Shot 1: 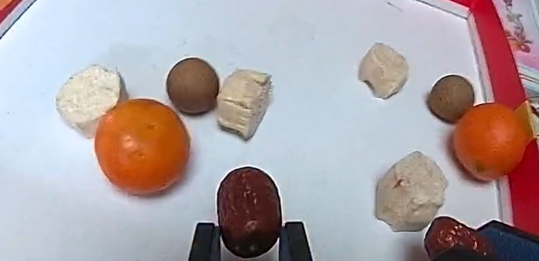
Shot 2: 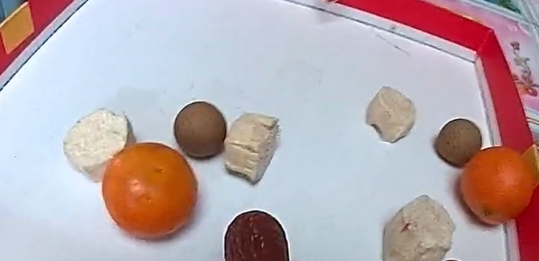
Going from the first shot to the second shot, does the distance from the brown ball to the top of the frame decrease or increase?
Increase.
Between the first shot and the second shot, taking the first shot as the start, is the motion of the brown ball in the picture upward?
No.
